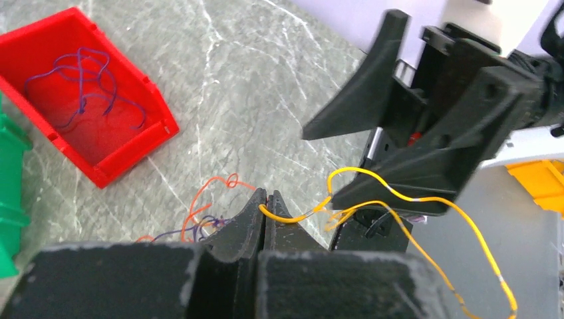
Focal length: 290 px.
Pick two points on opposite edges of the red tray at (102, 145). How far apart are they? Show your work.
Real size ≈ 12.1 cm
Edge pixels: (40, 130), (120, 53)
Size in pixels = √((120 − 40)² + (130 − 53)²) = 111 px
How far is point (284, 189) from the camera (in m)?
0.443
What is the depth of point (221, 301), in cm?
5.0
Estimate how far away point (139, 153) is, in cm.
35.4
